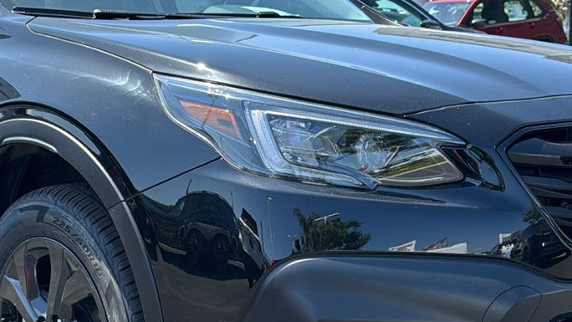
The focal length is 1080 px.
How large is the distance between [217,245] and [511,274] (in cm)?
65

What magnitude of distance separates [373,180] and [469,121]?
11.1 inches

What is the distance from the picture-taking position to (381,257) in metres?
2.35

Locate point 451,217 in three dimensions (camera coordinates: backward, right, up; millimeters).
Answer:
(-2393, 361, -123)

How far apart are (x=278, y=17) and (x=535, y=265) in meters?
1.54

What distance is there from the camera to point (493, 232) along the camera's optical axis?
2414 millimetres

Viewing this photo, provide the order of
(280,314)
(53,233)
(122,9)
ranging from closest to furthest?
1. (280,314)
2. (53,233)
3. (122,9)

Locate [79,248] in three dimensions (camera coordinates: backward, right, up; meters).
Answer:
(-2.73, -0.53, -0.22)

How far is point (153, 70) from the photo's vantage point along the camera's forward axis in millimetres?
2657

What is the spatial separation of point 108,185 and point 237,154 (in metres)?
0.38

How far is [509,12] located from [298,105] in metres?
18.0

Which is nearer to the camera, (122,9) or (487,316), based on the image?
(487,316)

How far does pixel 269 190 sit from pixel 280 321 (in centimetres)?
29

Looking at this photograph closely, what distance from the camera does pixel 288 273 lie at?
2.33 m

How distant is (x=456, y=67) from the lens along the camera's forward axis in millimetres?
2783

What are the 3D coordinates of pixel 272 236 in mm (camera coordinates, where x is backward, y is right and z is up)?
(-2350, -30, -164)

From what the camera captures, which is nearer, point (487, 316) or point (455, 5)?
point (487, 316)

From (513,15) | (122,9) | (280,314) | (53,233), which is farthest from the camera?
(513,15)

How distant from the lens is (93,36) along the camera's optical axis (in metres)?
2.93

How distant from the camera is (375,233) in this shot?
7.72ft

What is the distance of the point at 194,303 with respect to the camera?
8.07ft

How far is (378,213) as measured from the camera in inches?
92.9
